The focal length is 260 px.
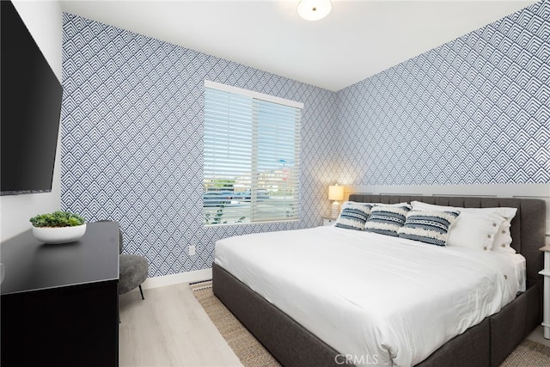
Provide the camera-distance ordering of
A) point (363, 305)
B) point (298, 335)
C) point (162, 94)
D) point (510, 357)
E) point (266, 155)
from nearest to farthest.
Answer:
point (363, 305)
point (298, 335)
point (510, 357)
point (162, 94)
point (266, 155)

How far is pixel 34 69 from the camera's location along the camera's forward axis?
142 cm

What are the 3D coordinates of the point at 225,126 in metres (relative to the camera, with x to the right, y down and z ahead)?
(-0.67, -0.77, 3.56)

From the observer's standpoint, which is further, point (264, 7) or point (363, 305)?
point (264, 7)

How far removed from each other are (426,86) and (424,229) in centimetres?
188

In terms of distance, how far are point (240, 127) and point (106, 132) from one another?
1602 millimetres

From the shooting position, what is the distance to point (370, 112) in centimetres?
398

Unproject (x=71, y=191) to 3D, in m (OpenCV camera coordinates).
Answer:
(-2.03, 0.08, 2.62)

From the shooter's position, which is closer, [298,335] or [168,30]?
[298,335]

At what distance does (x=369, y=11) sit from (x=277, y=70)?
1.53 meters

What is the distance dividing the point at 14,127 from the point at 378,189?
3794 millimetres

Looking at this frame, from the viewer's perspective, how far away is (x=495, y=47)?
2.66 m

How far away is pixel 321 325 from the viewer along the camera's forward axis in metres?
1.35

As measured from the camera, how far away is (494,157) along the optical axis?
2.67 metres

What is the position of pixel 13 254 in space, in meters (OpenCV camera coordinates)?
(-1.19, 0.32, 1.19)

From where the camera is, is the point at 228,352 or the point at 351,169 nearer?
the point at 228,352

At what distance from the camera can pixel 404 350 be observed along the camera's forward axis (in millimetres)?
1102

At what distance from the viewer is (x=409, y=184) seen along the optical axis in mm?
3457

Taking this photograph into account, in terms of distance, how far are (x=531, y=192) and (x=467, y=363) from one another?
1901mm

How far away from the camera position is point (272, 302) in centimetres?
177

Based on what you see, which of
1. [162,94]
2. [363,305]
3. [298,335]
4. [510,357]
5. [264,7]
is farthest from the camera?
[162,94]

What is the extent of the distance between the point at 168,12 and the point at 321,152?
2.84m

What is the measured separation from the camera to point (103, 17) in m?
2.67
